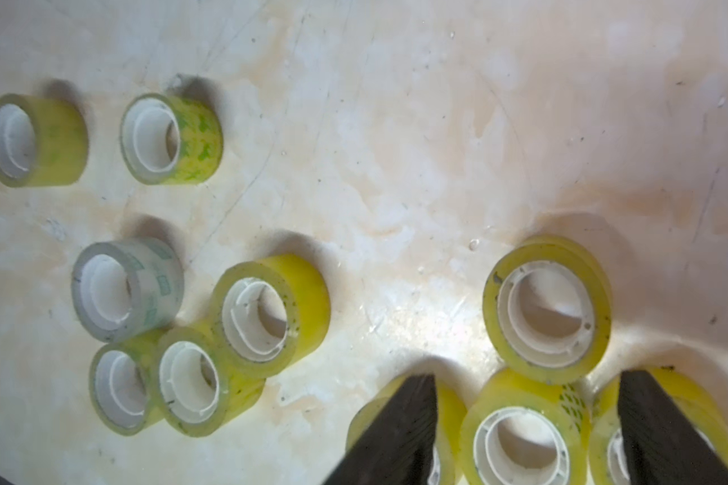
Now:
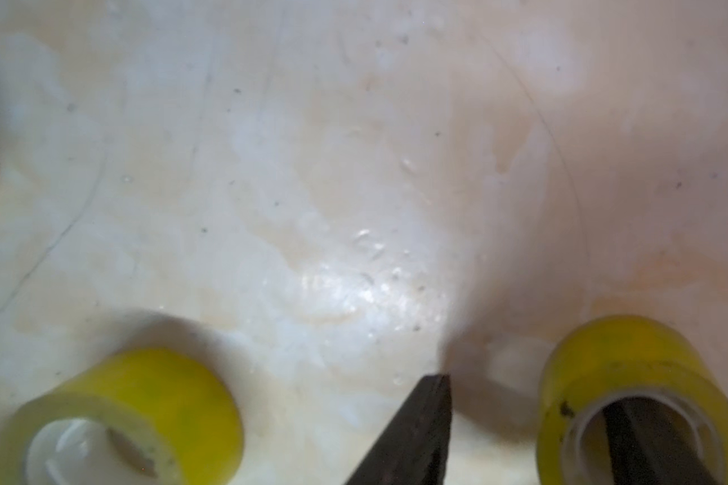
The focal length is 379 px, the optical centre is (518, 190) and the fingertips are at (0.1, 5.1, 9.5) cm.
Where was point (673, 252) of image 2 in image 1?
[582, 182]
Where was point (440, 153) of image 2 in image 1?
[445, 128]
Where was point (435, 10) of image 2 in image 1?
[442, 49]
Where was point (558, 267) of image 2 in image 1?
[513, 195]
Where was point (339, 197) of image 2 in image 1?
[390, 157]
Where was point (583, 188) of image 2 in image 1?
[525, 144]
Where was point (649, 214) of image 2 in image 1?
[566, 158]
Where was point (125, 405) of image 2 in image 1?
[275, 268]
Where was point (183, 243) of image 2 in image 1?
[308, 188]
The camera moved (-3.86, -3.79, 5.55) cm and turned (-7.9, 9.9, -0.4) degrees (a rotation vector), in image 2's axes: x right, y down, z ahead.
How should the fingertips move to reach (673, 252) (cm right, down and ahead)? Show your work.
In image 1: (582, 182)
Lens distortion: small
Without the rotation = (582, 182) rotated by (7.9, -9.9, 0.4) degrees = (516, 130)
Shift in x = 516 - 673 = -157 px
Pixels from centre = 516 - 518 = -2 px
Depth = (focal length * move right - pixels from centre * move ahead) / shift = (379 * (-3.86) - (-2) * 5.55) / (-157) = (-1462.94 - (-11.1)) / (-157) = -1451.84 / (-157) = 9.2 cm
Right of the camera = (x - centre x) * depth / focal length = (673 - 518) * 9.2 / 379 = 3.8 cm
Down from the camera = (y - centre y) * depth / focal length = (252 - 190) * 9.2 / 379 = 1.5 cm
From the fingertips = (right, down, depth) - fingertips = (3.8, 1.5, 9.2) - (0.1, 5.1, 9.5) = (3.7, -3.6, -0.3) cm
Between the fingers? no
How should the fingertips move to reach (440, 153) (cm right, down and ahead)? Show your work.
In image 1: (445, 128)
Lens distortion: small
Without the rotation = (445, 128) rotated by (7.9, -9.9, 0.4) degrees = (371, 67)
Shift in y = 67 - 153 = -86 px
Pixels from centre = 67 - 190 = -123 px
Depth = (focal length * move down - pixels from centre * move ahead) / shift = (379 * (-3.79) - (-123) * 5.55) / (-86) = (-1436.41 - (-682.65)) / (-86) = -753.76 / (-86) = 8.8 cm
Right of the camera = (x - centre x) * depth / focal length = (440 - 518) * 8.8 / 379 = -1.8 cm
Down from the camera = (y - centre y) * depth / focal length = (153 - 190) * 8.8 / 379 = -0.9 cm
From the fingertips = (right, down, depth) - fingertips = (-1.8, -0.9, 8.8) - (0.1, 5.1, 9.5) = (-1.9, -6.0, -0.7) cm
Between the fingers? no
